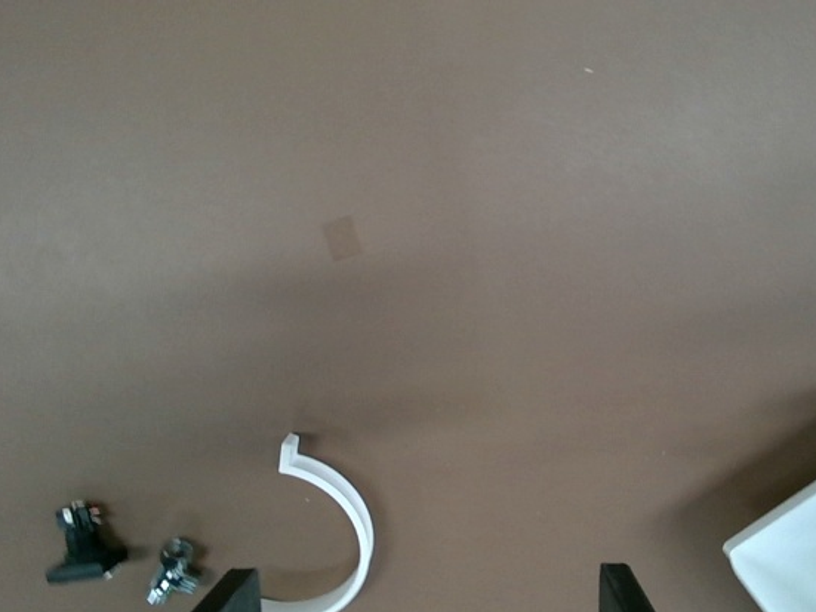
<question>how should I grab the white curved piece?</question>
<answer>Pinch across the thin band, gently.</answer>
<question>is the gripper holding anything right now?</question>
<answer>Doesn't look like it, no object is visibly gripped.</answer>
<question>Please estimate the fingertips' distance from the point seen at 172,571.</question>
<answer>43.0 cm</answer>
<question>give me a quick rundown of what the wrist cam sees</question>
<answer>A mostly empty brown surface with a small, slightly different-coloured square patch on it. Along the bottom there's a white curved hook-like piece, a small black part and a small shiny metallic part to its left, and the corner of a white object at the right edge. Two dark gripper fingertips poke in at the bottom.</answer>
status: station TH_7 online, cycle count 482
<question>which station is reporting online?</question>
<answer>TH_7</answer>
